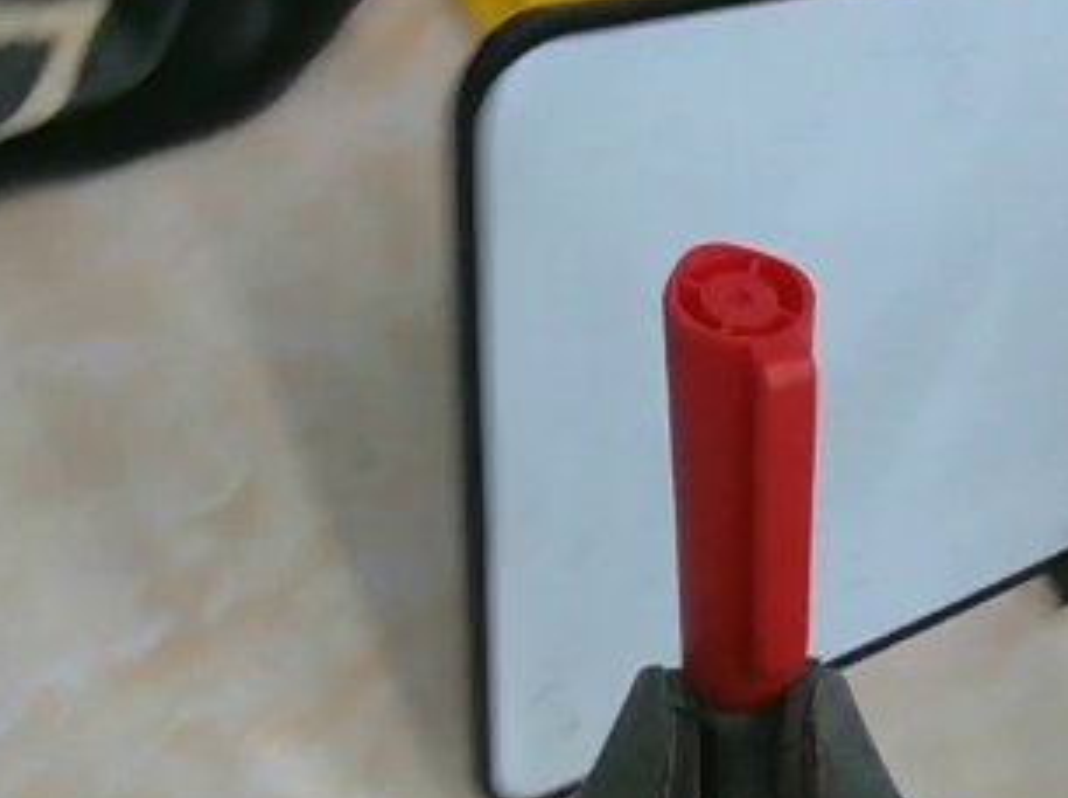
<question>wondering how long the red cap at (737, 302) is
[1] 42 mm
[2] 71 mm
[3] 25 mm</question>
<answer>[1] 42 mm</answer>
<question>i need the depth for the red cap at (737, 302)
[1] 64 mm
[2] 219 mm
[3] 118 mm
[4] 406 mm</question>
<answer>[3] 118 mm</answer>
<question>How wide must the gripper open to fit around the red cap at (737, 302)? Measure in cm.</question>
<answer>1.1 cm</answer>
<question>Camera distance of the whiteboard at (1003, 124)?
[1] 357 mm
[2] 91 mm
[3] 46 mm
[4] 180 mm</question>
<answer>[1] 357 mm</answer>
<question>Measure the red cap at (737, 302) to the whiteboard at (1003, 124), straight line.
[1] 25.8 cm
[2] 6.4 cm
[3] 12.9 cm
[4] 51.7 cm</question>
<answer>[1] 25.8 cm</answer>
